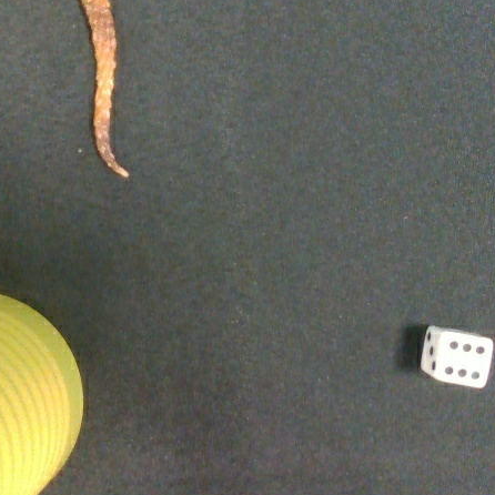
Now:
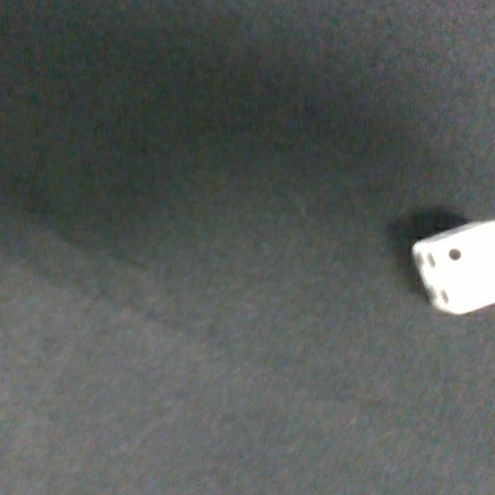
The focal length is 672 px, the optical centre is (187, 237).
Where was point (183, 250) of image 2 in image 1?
out of view
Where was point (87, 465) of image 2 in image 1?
[289, 80]
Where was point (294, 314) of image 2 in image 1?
out of view
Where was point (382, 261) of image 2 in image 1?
out of view
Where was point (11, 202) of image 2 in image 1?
out of view
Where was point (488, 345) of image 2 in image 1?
out of view
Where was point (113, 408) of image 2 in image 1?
[290, 35]
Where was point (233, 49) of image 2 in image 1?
out of view
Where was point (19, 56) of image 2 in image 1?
out of view
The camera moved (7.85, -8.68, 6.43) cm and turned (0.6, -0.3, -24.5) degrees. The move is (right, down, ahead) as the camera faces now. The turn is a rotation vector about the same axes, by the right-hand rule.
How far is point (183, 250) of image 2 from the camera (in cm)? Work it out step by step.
Same point in image 1: out of view, so can't triangulate
Estimated depth ≈ 16.4 cm
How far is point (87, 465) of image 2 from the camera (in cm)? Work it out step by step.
Same point in image 1: (289, 80)
Lens distortion: small
Corrected for the turn = (289, 80) rotated by (-0.6, 0.3, 24.5) degrees = (347, 144)
Disparity in y = 144 - 465 = -321 px
Pixels from centre = 144 - 237 = -93 px
Depth = (focal length · move down - pixels from centre · move ahead) / disparity = (672 · (-8.68) - (-93) · 6.43) / (-321) = (-5832.96 - (-597.99)) / (-321) = -5234.97 / (-321) = 16.3 cm
